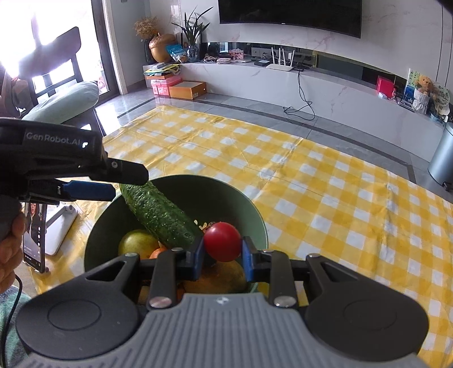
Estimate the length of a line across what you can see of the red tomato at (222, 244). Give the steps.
Actual span ≈ 2.6 cm
Endpoints: (222, 222), (222, 261)
Apparent span = 261 − 222 = 39 px
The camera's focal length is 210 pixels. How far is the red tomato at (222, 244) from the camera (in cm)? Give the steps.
Depth = focal length × actual span ÷ apparent span = 210 × 2.6 ÷ 39 = 14.0 cm
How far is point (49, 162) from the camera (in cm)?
8.9
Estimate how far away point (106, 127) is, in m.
1.623
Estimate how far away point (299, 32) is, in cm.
127.0
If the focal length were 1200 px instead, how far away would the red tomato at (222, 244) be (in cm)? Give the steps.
Depth = focal length × actual span ÷ apparent span = 1200 × 2.6 ÷ 39 = 80.0 cm
